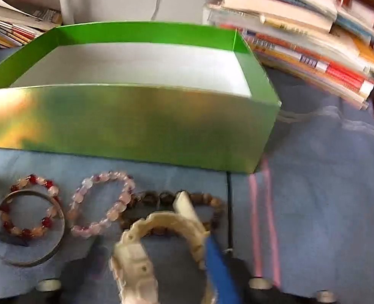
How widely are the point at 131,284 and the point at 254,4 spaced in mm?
357

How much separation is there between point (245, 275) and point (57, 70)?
35.5 centimetres

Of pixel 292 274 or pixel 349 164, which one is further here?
pixel 349 164

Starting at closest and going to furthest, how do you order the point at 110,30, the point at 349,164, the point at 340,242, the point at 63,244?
the point at 63,244 → the point at 340,242 → the point at 349,164 → the point at 110,30

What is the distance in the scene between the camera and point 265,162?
208 mm

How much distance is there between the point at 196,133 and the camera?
171 mm

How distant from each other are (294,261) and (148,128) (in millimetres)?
146

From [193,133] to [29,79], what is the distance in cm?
23.5

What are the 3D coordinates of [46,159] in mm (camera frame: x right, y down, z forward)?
(-128, 5, 188)

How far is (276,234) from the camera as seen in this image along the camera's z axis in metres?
0.161

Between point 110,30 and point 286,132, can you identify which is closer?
point 286,132

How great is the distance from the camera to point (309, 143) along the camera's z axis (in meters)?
0.238

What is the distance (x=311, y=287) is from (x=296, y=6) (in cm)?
34.5

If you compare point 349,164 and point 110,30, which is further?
point 110,30

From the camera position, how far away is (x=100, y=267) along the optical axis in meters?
0.129

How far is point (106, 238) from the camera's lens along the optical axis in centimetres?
14.5

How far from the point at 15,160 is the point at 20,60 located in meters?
0.138

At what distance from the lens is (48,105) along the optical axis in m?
0.155

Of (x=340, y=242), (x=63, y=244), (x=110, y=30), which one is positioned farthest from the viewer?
(x=110, y=30)

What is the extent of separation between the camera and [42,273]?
0.117 meters

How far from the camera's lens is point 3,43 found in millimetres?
416

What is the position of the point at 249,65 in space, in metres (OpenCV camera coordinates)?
(0.068, -0.092, 0.233)

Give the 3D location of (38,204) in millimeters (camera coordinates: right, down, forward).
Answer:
(-117, 39, 155)
